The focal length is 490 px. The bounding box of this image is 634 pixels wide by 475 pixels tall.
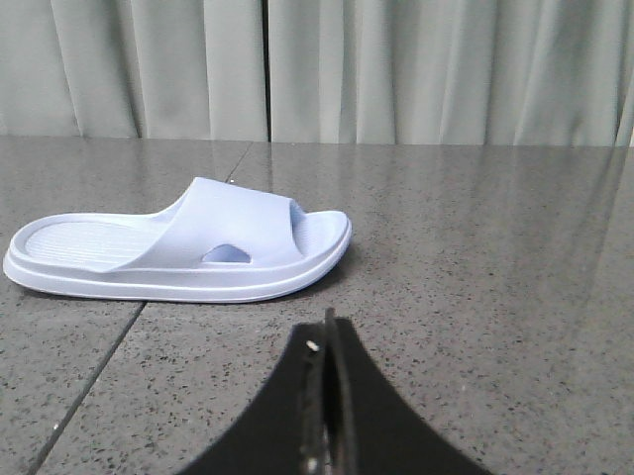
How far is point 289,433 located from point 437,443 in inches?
0.81

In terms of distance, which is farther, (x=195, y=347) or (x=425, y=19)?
(x=425, y=19)

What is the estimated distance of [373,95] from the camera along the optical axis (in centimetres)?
69.6

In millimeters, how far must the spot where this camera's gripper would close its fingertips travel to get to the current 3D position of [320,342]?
18

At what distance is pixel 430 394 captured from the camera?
24.0cm

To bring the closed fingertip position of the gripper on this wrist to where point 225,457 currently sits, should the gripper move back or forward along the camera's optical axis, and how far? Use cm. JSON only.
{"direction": "back", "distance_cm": 5.2}

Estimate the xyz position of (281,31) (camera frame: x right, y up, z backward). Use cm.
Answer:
(-4.4, 26.7, -67.1)

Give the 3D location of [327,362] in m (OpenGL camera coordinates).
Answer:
(0.003, -0.026, -0.094)

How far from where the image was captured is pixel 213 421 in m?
0.223

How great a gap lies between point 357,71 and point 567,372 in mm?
531

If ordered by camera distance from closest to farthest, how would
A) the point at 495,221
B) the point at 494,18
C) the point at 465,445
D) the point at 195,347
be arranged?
the point at 465,445 → the point at 195,347 → the point at 495,221 → the point at 494,18

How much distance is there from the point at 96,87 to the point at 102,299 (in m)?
0.507

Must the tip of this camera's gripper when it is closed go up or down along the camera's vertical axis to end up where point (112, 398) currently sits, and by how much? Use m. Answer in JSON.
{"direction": "down", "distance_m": 0.051}

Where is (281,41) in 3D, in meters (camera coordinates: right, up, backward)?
(-0.044, 0.256, -0.677)

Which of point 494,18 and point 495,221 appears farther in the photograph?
point 494,18

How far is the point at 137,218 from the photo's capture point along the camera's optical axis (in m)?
0.378

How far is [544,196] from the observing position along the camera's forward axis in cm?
51.6

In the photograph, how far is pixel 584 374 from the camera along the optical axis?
0.255m

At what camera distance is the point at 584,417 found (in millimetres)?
227

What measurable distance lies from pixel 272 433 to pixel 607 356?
26.2 cm

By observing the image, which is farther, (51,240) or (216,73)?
(216,73)

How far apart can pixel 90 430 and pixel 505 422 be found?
0.186m

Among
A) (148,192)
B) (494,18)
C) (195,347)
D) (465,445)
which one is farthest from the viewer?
(494,18)

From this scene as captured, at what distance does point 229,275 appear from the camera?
12.22 inches

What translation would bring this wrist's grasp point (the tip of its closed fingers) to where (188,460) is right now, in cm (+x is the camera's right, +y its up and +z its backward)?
(-5.5, -6.5, -8.7)

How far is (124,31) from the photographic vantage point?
2.305 feet
